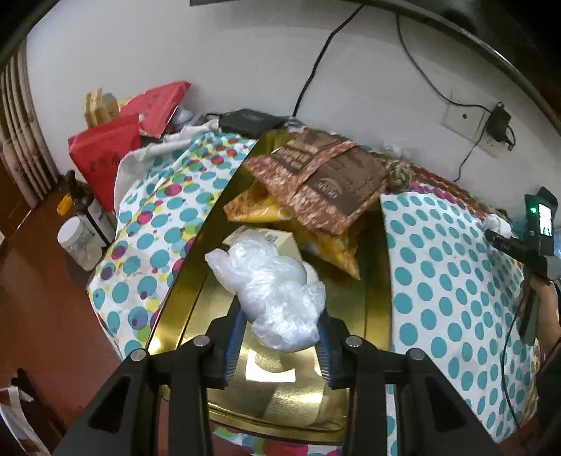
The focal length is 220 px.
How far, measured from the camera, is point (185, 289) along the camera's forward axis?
15.6cm

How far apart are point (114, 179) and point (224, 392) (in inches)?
15.40

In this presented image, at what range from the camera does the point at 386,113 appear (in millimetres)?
335

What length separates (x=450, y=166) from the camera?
34.4 centimetres

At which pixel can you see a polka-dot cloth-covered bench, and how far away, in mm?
[438, 263], 225 mm

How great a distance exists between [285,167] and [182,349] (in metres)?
0.162

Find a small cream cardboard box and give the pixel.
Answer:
[277,239]

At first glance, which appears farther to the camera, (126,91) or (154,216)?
(126,91)

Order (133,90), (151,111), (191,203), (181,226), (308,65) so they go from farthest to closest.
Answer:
(133,90) → (151,111) → (308,65) → (191,203) → (181,226)

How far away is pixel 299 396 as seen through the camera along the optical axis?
138 millimetres

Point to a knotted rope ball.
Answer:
[398,177]

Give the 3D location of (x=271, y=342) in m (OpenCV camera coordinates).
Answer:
(-0.002, 0.045, 0.089)

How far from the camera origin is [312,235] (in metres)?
0.189

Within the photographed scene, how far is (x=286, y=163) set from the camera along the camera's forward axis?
184 mm

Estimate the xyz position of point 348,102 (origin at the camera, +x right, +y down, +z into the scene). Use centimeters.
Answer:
(14.4, -28.2, 35.2)

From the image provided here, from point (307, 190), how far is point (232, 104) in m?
0.421

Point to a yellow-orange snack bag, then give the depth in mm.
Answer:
(330, 246), 183 mm

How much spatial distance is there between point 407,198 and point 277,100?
337mm

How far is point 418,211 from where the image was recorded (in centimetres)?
28.3

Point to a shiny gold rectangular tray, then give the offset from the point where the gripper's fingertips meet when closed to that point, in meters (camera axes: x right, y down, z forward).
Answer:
(182, 298), offset (-0.074, 0.010, 0.024)

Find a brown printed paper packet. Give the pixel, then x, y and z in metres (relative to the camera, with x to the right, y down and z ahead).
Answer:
(326, 175), at (0.040, -0.053, 0.166)

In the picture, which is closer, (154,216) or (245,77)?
(154,216)

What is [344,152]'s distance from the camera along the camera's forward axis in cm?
18.2
